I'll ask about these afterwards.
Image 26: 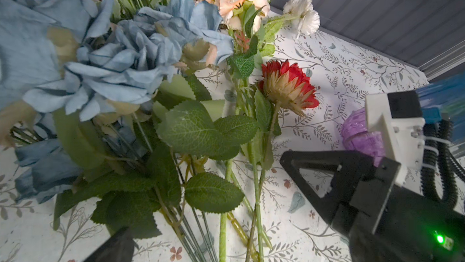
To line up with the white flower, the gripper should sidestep right.
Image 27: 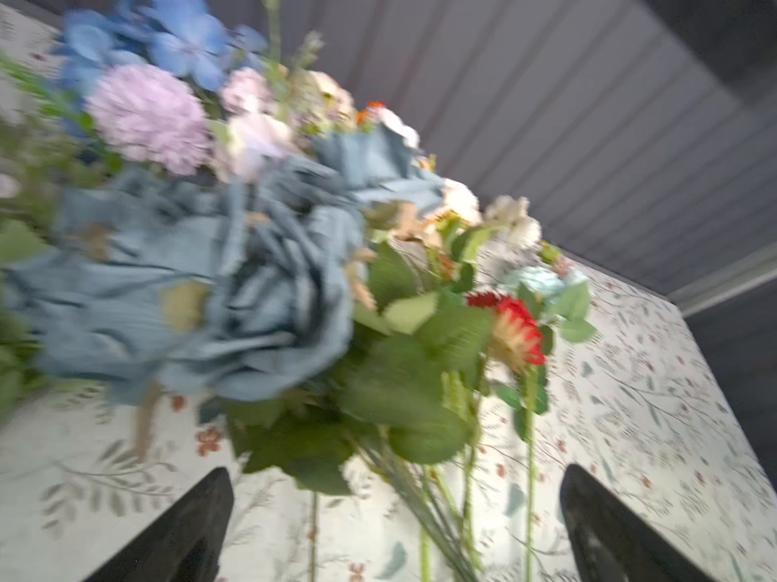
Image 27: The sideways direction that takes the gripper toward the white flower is left.
